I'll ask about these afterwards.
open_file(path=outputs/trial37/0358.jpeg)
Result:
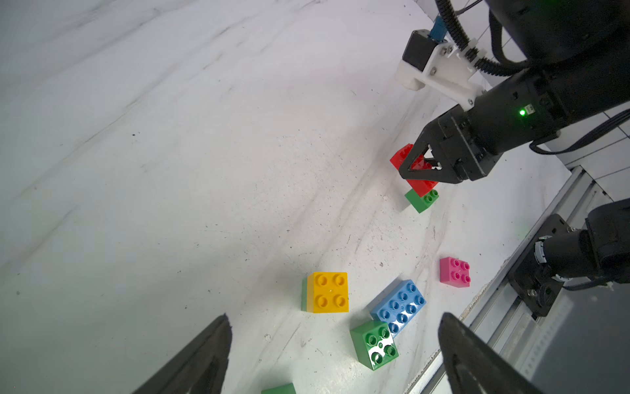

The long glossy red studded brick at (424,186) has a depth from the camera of 11.2 inches.
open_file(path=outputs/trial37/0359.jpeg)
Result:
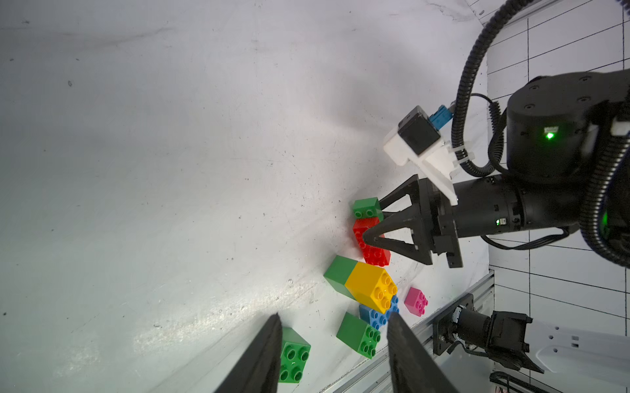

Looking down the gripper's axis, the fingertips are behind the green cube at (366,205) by 7.5 inches.
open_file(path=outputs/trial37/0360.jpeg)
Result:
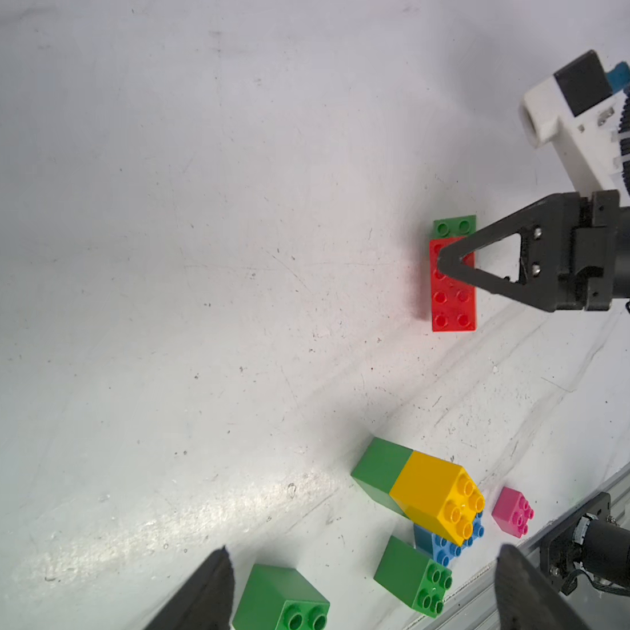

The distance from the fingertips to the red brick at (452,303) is 8.9 inches.
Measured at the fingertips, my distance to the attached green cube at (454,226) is 10.2 inches.
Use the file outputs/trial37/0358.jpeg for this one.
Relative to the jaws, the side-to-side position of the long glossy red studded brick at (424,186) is 5.0 inches right.
